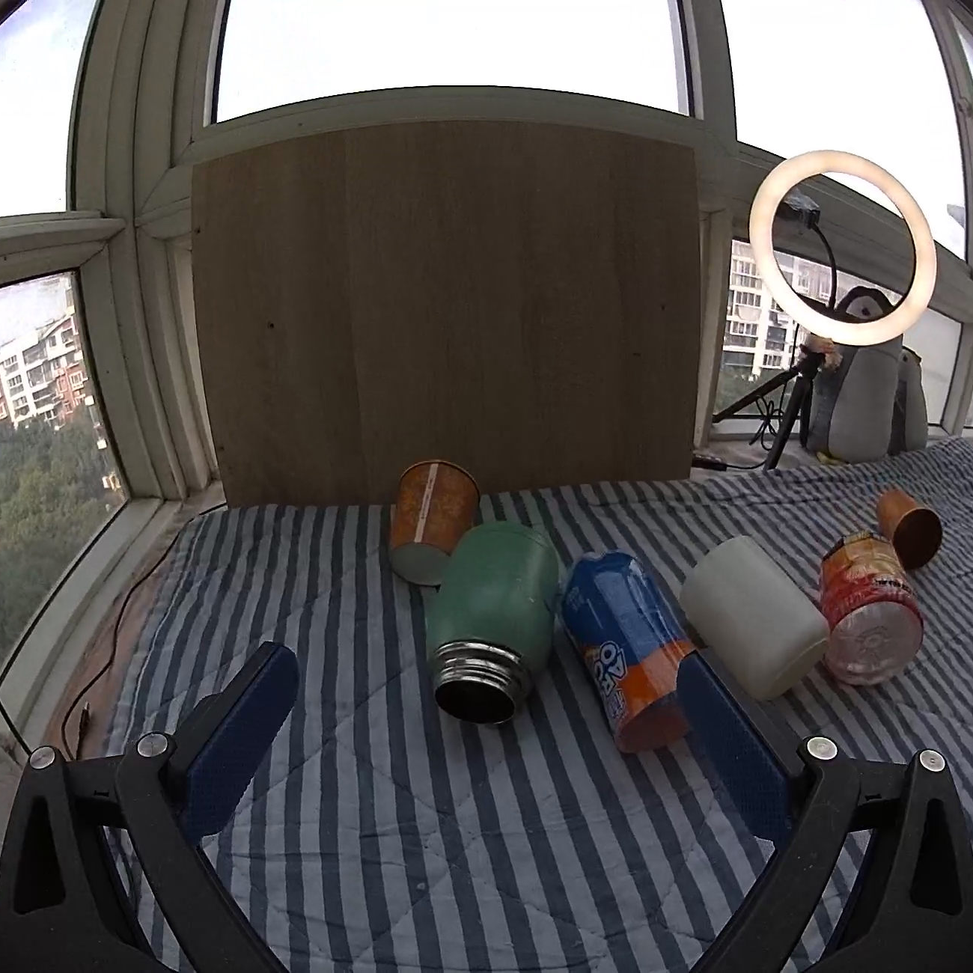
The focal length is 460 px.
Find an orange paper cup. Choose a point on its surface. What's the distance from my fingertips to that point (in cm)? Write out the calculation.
Where the fingertips would meet: at (487, 630), depth ≈ 13.1 cm
Orange paper cup: at (429, 531), depth ≈ 33.4 cm
Forward = object depth - fingertip depth = 33.4 - 13.1 = 20.3 cm
Right of the fingertips ≈ -4.3 cm
Down from the fingertips ≈ -2.0 cm
Distance = √(forward² + right² + down²) = √(20.3² + (-4.3)² + (-2.0)²) = 20.8 cm
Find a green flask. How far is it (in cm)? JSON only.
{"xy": [492, 611], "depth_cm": 25.1}
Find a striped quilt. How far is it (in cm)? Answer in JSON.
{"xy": [352, 809], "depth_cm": 20.1}
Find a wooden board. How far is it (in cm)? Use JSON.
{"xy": [446, 315], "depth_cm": 41.1}
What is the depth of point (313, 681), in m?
0.28
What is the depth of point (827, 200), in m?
0.37
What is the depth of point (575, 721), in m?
0.25
